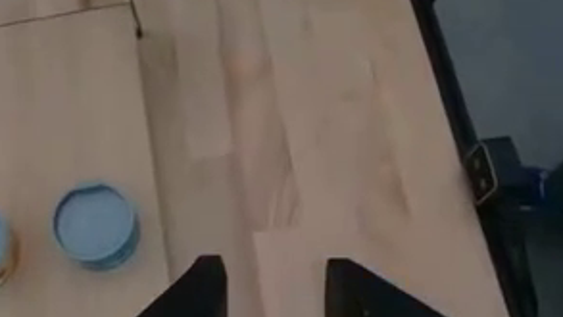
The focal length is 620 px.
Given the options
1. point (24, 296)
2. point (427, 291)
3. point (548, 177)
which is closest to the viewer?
point (24, 296)

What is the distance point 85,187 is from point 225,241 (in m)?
0.133

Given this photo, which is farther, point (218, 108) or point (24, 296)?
point (218, 108)

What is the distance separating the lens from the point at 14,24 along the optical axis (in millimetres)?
587

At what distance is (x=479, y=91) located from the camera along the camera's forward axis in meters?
1.581

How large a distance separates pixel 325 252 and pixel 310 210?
0.135ft

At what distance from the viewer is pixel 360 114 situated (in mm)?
604

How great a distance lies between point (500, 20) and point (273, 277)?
1.367 metres

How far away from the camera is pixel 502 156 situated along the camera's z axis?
53.0 centimetres

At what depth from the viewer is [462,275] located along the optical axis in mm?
540

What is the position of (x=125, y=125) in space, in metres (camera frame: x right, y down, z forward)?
(-0.138, -0.029, 0.542)

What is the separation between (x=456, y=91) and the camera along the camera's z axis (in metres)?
0.619

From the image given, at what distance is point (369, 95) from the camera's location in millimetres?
614

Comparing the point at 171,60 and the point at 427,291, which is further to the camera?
the point at 171,60

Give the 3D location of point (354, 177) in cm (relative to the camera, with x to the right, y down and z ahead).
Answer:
(6.5, 1.8, 57.6)

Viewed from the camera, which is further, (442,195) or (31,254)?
(442,195)

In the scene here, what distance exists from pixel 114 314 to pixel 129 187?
10.7cm

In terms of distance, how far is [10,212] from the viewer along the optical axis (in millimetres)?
503

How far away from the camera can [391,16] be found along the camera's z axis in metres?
0.657

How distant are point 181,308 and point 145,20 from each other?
1.975ft

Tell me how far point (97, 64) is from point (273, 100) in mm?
170

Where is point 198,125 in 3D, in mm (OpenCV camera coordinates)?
(-80, -31, 593)

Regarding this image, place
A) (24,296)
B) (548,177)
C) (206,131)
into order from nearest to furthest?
(24,296) → (206,131) → (548,177)
